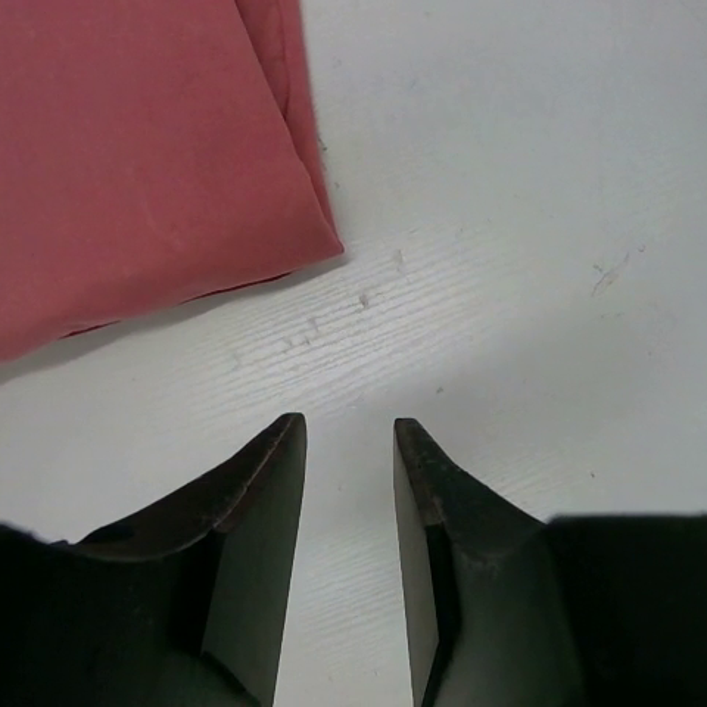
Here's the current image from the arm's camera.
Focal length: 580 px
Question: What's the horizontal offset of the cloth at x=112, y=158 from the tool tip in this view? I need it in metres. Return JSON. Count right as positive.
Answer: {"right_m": -0.11}

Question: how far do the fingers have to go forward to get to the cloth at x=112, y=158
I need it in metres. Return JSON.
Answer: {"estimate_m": 0.15}

